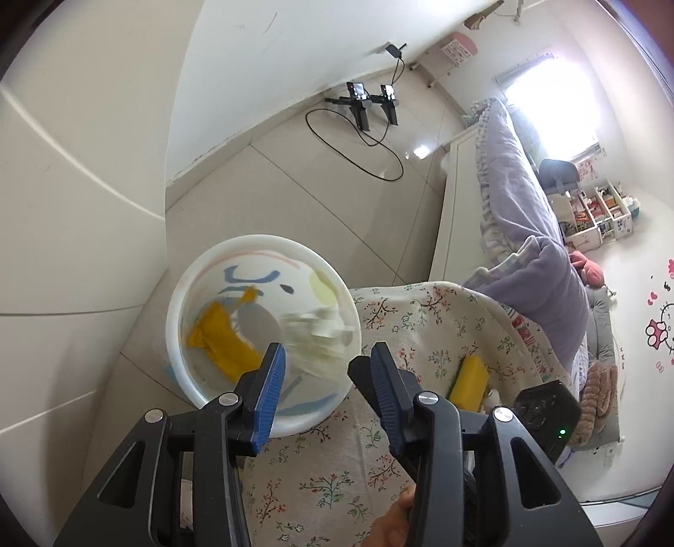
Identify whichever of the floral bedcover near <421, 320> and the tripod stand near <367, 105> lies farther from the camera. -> the tripod stand
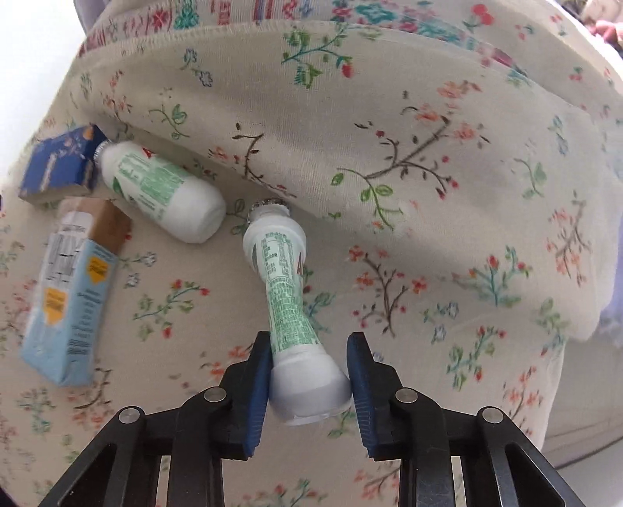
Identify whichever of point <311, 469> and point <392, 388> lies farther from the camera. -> point <311, 469>
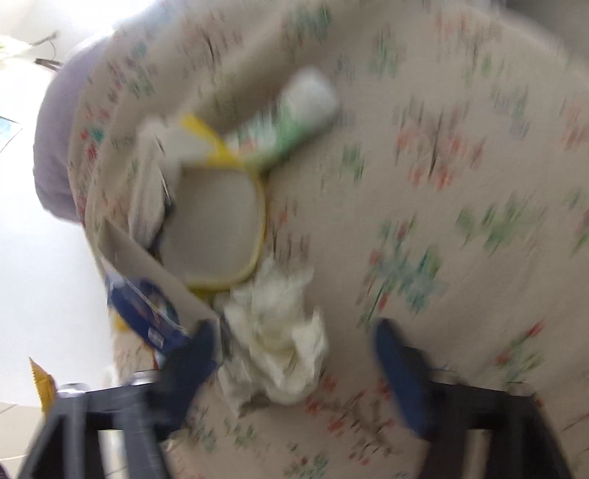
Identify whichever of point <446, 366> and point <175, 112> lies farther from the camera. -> point <175, 112>
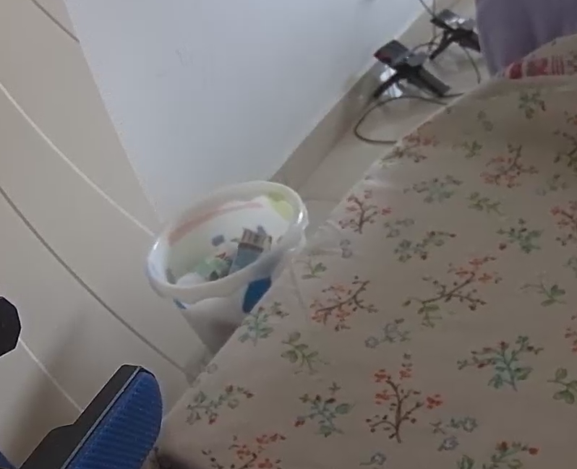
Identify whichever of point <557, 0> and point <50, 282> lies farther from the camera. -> point <50, 282>
